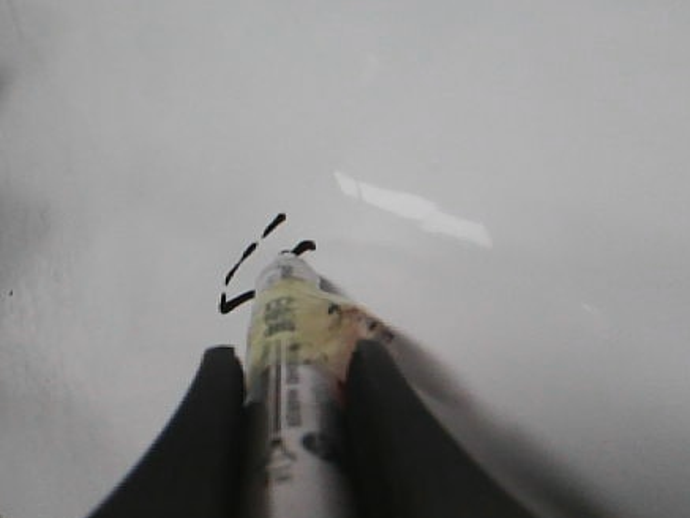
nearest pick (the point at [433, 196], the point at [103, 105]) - the point at [433, 196]
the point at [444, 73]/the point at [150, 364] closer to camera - the point at [444, 73]
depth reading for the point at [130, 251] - 26.0cm
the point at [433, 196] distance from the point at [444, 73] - 2.8cm
